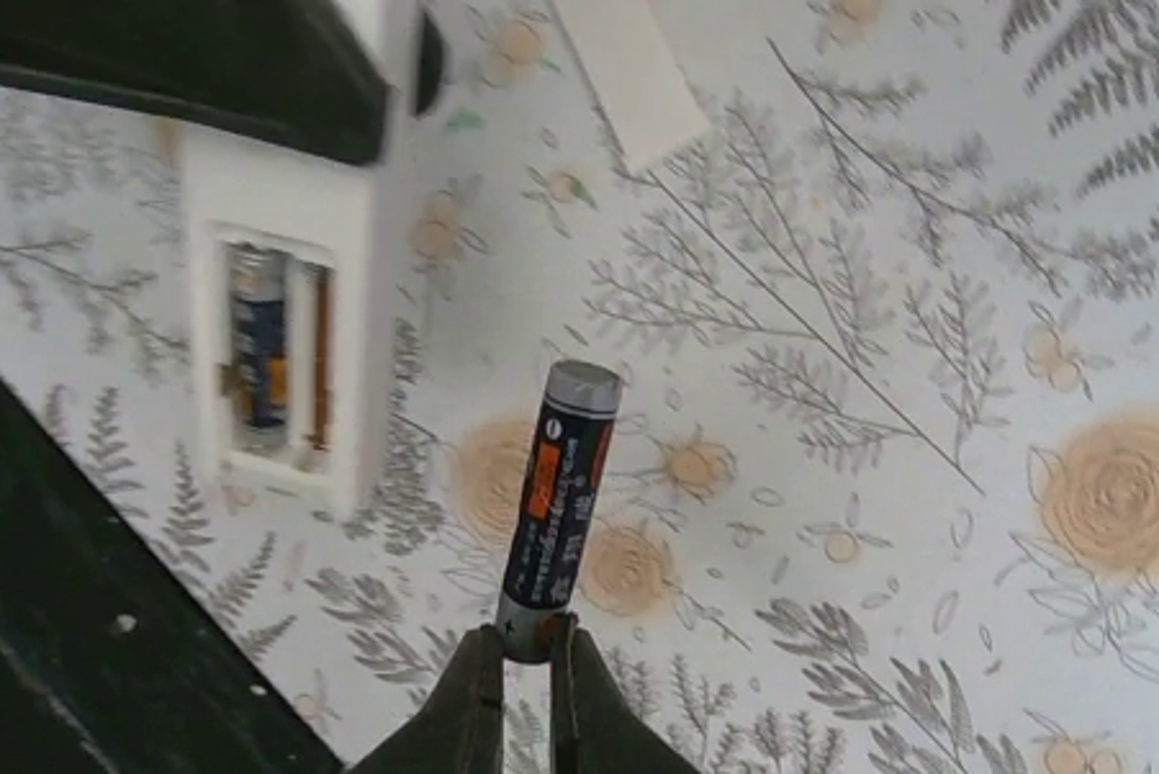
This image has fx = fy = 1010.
The depth of the flowered table cover at <977, 543> is 285 mm.
The picture puts the battery at <582, 392> at a depth of 131 mm.
The span of the battery at <582, 392> along its longest direction is 43 mm.
